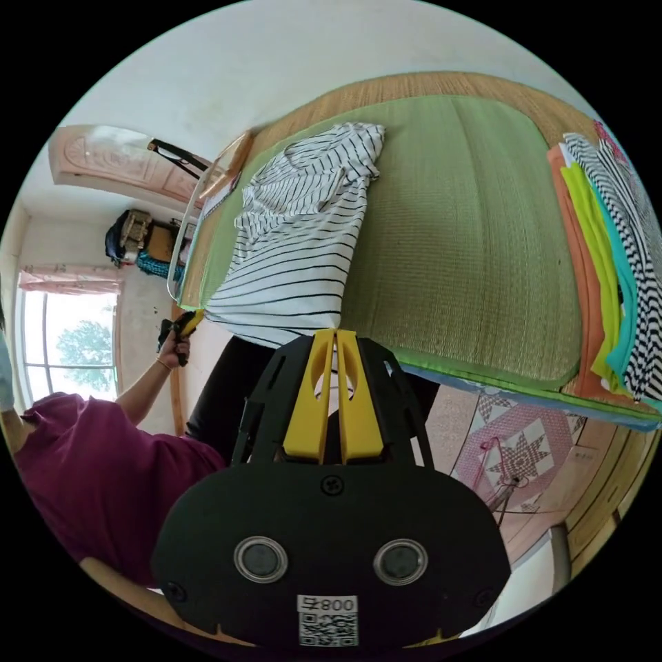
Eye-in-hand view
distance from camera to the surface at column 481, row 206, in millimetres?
About 213 mm
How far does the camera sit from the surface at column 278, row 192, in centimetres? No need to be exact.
About 46 cm
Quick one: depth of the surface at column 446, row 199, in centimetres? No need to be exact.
About 24 cm
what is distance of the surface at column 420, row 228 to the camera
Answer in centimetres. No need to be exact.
About 27 cm
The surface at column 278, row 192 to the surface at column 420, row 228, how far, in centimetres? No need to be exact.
About 43 cm
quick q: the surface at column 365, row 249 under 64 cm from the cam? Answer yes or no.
Yes
